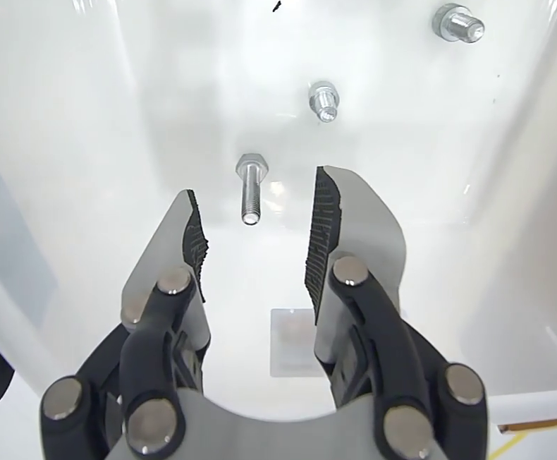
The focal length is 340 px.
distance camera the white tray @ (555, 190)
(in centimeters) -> Roughly 15.9 centimeters.
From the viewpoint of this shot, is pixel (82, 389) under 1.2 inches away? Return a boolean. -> false
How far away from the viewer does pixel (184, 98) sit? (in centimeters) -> Approximately 13.9 centimeters.
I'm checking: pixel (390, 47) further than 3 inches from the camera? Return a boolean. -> true
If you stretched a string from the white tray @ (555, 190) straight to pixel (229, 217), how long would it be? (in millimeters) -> It's about 168 millimeters.
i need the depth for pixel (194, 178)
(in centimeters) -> Estimated at 16.7 centimeters.
